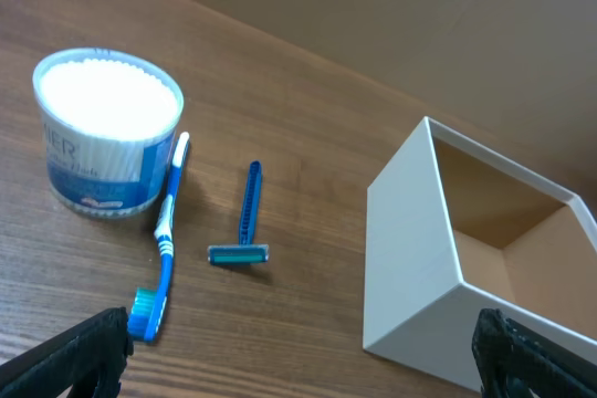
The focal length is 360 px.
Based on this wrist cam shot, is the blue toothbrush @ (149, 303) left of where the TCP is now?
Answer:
yep
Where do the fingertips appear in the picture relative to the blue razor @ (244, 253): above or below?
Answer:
below
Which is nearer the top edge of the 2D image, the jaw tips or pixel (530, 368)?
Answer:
the jaw tips
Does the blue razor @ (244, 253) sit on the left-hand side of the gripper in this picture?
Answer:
yep
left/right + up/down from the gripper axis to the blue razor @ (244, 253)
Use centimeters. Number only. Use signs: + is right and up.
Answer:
(-4.2, -7.5)
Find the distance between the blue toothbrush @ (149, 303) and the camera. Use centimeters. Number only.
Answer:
21.7
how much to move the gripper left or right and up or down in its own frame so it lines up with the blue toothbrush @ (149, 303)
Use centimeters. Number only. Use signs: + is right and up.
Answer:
(-9.3, -7.9)
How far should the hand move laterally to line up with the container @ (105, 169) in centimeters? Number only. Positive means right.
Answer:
-11.9
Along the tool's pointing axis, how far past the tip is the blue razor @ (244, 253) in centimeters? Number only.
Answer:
14.3
